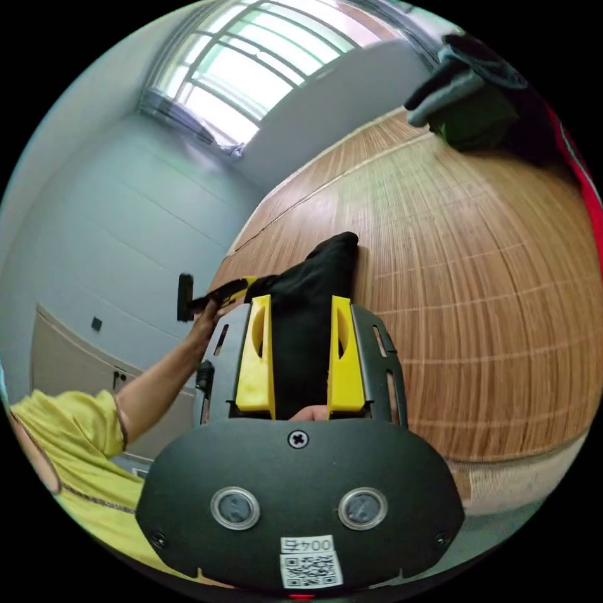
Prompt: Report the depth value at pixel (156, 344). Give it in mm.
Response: 1244 millimeters

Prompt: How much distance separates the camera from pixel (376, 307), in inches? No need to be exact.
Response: 9 inches

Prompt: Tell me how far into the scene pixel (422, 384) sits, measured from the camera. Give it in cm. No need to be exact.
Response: 15 centimeters

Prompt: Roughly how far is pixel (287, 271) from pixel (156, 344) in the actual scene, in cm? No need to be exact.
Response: 162 centimeters

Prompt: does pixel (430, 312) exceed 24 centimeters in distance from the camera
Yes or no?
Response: no

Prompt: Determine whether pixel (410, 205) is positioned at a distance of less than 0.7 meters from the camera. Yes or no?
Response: yes

